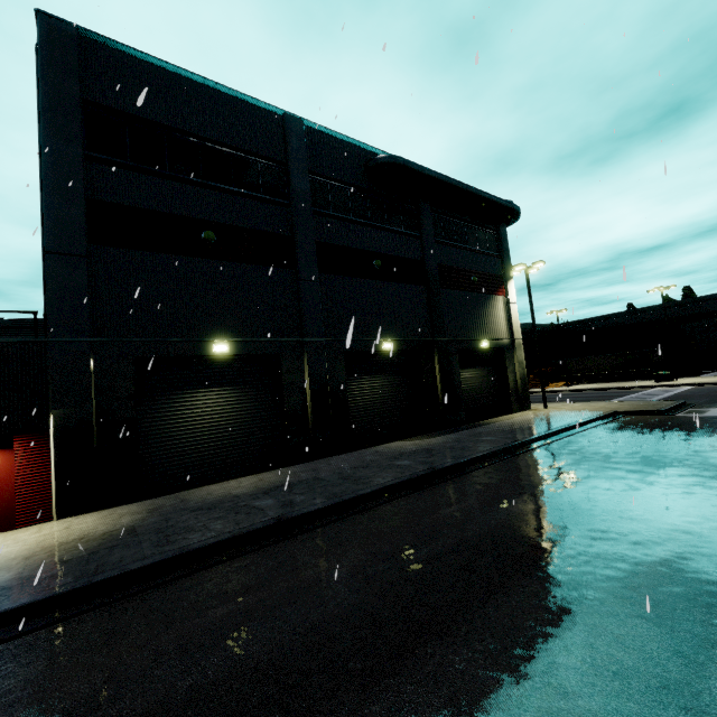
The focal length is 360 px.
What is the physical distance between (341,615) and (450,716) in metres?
1.92

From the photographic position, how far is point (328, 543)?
7.07 meters

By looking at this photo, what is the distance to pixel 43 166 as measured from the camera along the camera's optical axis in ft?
34.1

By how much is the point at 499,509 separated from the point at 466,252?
59.6 feet

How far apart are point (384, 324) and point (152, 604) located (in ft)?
46.4

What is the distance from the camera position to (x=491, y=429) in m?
17.6

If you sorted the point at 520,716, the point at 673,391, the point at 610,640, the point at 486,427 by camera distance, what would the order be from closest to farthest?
the point at 520,716 → the point at 610,640 → the point at 486,427 → the point at 673,391

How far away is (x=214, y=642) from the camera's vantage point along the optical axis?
4.52 m

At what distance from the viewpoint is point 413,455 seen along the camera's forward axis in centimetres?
1338

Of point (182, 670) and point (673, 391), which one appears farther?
point (673, 391)

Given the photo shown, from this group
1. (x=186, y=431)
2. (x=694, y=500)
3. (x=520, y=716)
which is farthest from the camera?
(x=186, y=431)

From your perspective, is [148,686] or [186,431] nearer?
[148,686]

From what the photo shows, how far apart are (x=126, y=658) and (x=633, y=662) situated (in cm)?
569

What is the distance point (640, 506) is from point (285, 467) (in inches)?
417

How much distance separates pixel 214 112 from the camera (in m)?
13.9

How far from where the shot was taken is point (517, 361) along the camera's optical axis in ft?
79.6

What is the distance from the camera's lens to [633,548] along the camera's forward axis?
574 cm

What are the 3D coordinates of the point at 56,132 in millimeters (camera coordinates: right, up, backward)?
(-8981, 6715, -10664)

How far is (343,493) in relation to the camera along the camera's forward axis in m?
9.44

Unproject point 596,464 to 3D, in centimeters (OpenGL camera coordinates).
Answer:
(711, -316, -1070)

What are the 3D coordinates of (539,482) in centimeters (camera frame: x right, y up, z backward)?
(483, -330, -956)

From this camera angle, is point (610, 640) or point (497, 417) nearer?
point (610, 640)

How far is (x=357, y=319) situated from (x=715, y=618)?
14.2 meters
